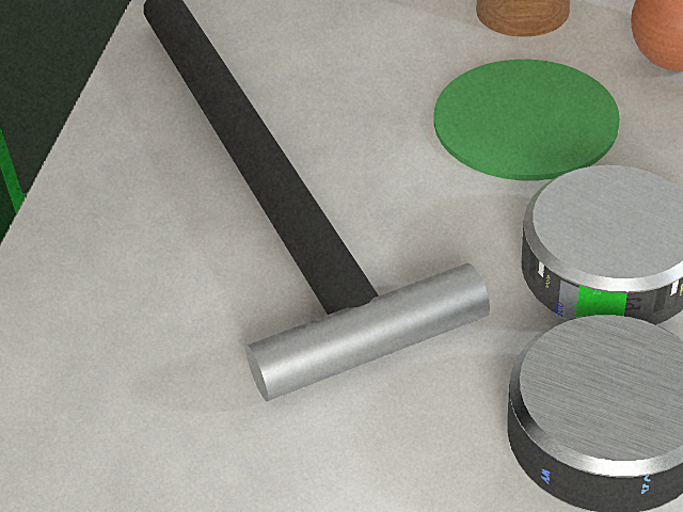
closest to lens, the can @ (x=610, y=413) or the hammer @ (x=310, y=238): the can
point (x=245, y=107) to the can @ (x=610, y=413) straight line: 27.5 centimetres
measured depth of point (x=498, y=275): 60.9 centimetres
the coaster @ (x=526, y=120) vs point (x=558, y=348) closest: point (x=558, y=348)
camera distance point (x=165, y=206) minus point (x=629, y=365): 13.9 centimetres
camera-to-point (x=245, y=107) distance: 67.5 centimetres
